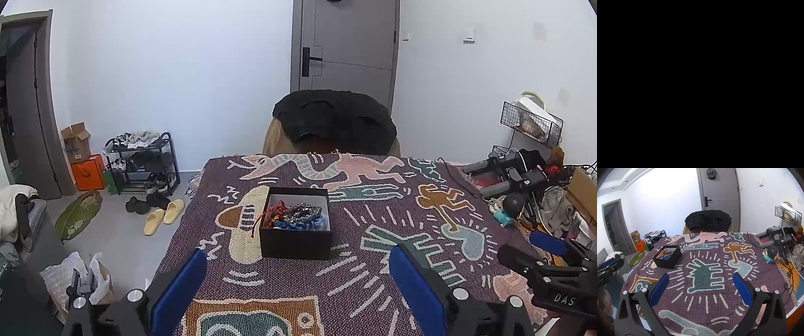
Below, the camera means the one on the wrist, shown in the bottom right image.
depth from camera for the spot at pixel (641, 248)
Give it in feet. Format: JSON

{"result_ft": 7.0}

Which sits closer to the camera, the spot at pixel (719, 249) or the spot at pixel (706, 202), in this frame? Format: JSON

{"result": "spot at pixel (719, 249)"}

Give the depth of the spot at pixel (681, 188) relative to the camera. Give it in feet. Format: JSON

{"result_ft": 4.3}

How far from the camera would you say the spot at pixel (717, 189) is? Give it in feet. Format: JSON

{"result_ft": 4.2}

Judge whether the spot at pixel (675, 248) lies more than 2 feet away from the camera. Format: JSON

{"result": false}

